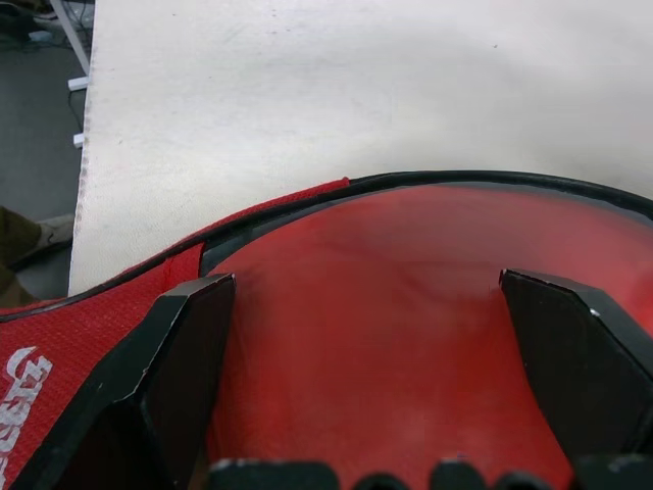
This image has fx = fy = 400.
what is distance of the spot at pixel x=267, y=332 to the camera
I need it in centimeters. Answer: Close to 9.9 cm.
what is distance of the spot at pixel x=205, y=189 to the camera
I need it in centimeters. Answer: Close to 15.4 cm.
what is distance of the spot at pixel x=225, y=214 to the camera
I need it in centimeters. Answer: Close to 14.1 cm.
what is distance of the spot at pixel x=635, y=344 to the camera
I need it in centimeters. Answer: Close to 6.3 cm.
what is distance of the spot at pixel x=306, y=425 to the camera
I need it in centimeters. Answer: Close to 8.7 cm.
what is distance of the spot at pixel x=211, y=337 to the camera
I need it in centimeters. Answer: Close to 8.5 cm.
